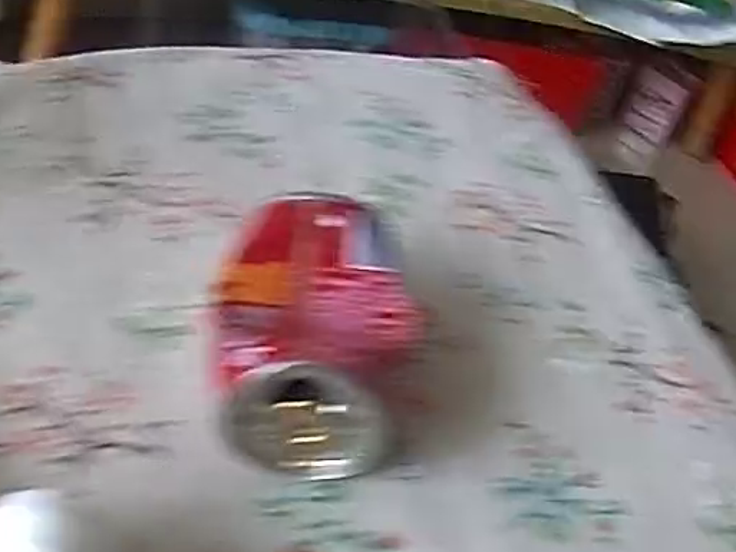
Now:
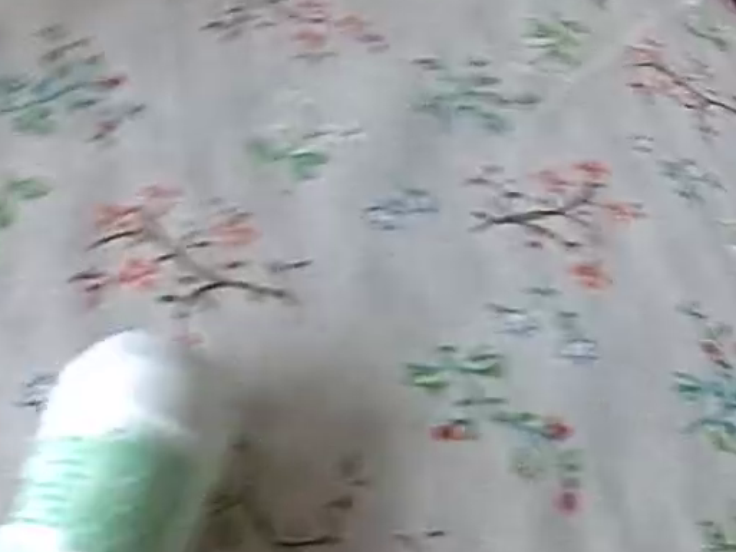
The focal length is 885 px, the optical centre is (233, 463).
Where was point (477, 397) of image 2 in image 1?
[321, 521]
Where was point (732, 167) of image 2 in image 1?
[554, 288]
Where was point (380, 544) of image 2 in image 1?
out of view
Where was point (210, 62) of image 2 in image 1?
[87, 251]
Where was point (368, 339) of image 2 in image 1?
[225, 480]
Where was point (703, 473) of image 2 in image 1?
out of view
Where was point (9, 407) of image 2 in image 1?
out of view
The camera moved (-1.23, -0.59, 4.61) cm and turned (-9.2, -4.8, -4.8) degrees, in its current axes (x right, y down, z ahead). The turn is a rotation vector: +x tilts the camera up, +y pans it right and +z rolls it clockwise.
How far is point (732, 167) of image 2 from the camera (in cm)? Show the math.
In image 1: (554, 288)
Lens distortion: too large to triangulate
Depth by eye ~ 26.7 cm
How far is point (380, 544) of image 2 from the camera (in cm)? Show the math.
In image 1: out of view, so can't triangulate
Depth by eye ~ 19.3 cm
